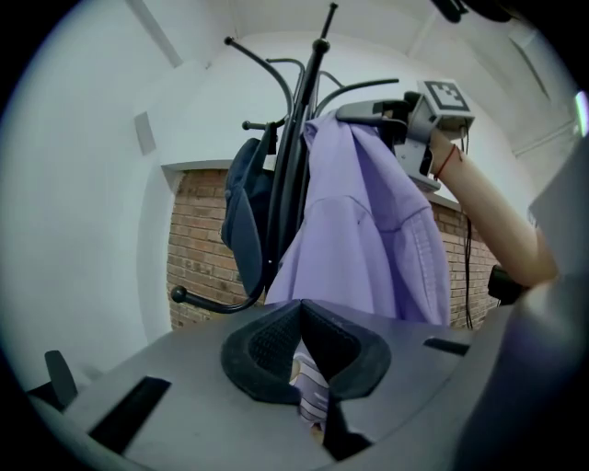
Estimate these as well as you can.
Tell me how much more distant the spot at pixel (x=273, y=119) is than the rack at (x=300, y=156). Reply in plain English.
Something like 28.6 cm.
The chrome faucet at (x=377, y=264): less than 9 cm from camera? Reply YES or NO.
No chrome faucet in view, so I can't say.
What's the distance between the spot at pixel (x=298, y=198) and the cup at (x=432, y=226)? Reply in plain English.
I can't tell, because I don't see any cup.
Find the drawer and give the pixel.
I can't find the drawer in this picture.
